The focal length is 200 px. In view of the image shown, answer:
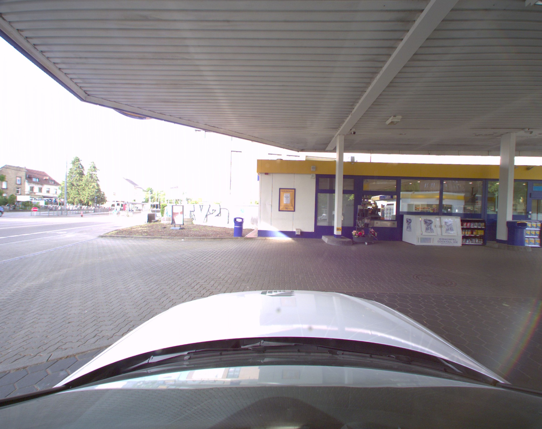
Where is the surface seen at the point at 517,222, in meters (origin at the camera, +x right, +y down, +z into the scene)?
(9.54, 0.35, 7.98)

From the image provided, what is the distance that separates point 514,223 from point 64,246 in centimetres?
1829

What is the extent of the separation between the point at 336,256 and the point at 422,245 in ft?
14.5

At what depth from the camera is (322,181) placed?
9405 millimetres

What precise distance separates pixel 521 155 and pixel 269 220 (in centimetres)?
1336

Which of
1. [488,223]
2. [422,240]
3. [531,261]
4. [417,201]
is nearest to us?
[531,261]

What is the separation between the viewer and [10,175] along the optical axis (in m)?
58.1

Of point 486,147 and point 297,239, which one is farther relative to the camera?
point 486,147

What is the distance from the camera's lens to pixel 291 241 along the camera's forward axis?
8.66 metres

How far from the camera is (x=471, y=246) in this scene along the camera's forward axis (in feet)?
26.5

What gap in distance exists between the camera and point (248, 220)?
47.5 ft

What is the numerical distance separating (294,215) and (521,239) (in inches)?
344

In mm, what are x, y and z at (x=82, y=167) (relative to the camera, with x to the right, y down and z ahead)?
(-61744, -14582, 65209)

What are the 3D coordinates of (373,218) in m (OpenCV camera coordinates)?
(5.25, 0.25, 10.80)

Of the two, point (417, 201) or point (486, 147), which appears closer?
point (486, 147)

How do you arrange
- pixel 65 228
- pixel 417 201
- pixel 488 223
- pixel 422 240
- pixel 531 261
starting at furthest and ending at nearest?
pixel 65 228 → pixel 417 201 → pixel 488 223 → pixel 422 240 → pixel 531 261

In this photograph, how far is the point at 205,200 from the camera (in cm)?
3896

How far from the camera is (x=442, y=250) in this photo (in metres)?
7.51

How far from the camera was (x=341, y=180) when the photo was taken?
8.37 m

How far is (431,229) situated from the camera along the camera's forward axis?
27.0 ft

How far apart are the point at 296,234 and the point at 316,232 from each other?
92 centimetres

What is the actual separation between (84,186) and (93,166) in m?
6.87
